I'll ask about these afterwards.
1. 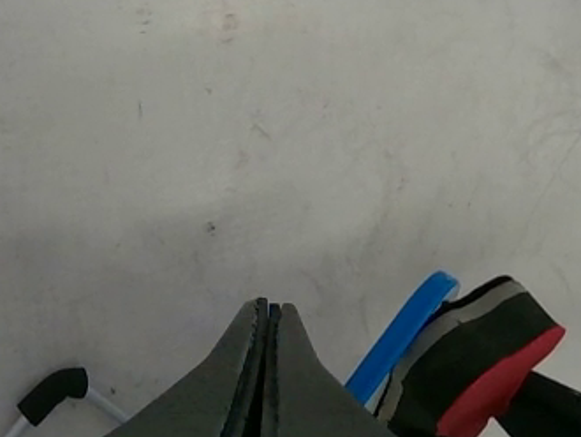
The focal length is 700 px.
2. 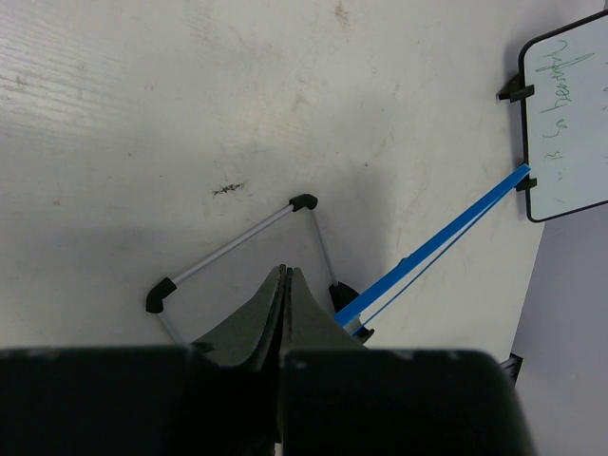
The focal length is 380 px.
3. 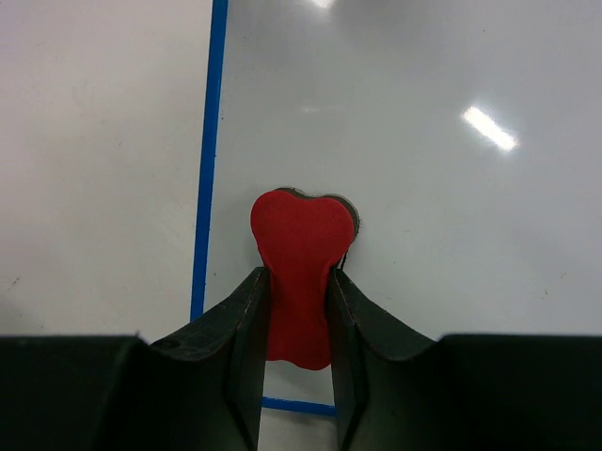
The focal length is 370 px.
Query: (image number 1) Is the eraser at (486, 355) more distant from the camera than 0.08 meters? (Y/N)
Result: Y.
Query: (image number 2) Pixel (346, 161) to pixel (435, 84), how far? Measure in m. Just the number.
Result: 0.153
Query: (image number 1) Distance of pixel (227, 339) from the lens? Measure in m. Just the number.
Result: 0.117
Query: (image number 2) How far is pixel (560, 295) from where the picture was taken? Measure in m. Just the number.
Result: 0.748
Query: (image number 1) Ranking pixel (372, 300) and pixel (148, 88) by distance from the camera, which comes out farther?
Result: pixel (372, 300)
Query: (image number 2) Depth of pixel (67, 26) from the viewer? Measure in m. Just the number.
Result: 0.192
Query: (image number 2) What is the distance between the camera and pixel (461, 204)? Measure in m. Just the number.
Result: 0.498
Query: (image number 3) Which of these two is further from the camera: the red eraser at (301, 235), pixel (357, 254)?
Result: pixel (357, 254)
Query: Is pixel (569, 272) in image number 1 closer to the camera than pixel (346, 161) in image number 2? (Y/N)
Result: N.
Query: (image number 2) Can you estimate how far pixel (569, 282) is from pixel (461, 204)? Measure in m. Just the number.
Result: 0.421
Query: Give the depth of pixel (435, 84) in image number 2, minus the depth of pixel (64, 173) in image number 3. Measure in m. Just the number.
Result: 0.154
